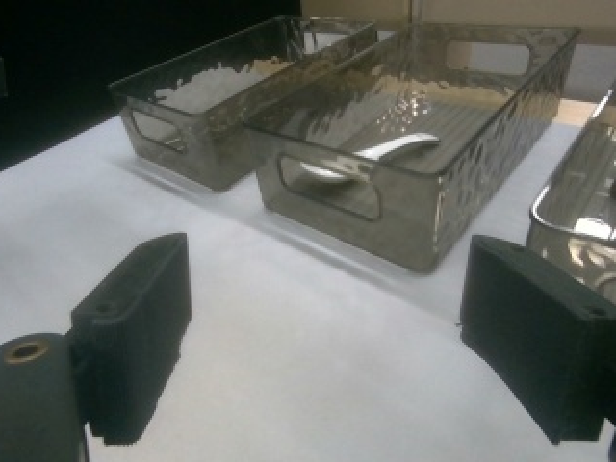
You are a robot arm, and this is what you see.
Query: Find the distance between the spot at x=566, y=258 and the camera. In cm, please. Digits only.
Result: 18.7
Query: Find the distance between the spot at x=536, y=330 and the camera. In cm, please. Digits only.
Result: 7.9
Query: Find the distance between the spot at x=41, y=243 and the camera. In cm, please. Digits only.
Result: 34.8
Query: Find the distance between the spot at x=206, y=439 and the camera. In cm, please. Digits only.
Result: 20.5
Query: Find the distance between the spot at x=449, y=199 and the camera. In cm, please. Digits only.
Result: 24.4
